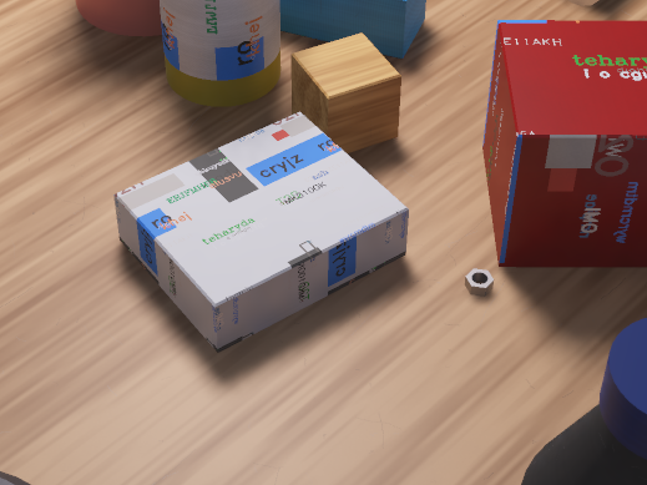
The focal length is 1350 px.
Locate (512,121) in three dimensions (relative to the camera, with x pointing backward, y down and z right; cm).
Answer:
(-49.7, -4.5, 7.0)

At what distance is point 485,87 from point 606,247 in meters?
0.12

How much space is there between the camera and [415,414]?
1.584 ft

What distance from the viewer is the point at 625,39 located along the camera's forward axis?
0.53 m

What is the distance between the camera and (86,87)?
615mm

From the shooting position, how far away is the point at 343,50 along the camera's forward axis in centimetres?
57.9

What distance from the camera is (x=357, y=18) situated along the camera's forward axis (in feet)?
2.05

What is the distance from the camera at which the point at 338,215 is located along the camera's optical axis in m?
0.52

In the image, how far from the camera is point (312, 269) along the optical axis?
0.51 m

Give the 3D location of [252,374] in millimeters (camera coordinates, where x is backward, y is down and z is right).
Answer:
(-495, 48, -26)

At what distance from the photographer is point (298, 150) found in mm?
545
